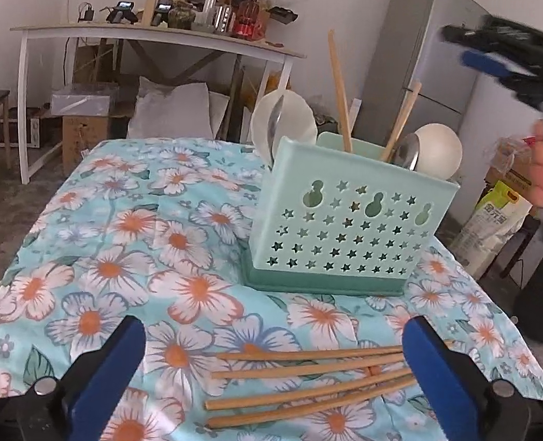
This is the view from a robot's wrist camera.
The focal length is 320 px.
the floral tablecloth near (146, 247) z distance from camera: 26.5 cm
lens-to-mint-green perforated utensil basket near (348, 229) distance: 28.0 cm
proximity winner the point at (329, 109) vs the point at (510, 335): the point at (510, 335)
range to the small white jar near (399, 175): not in frame
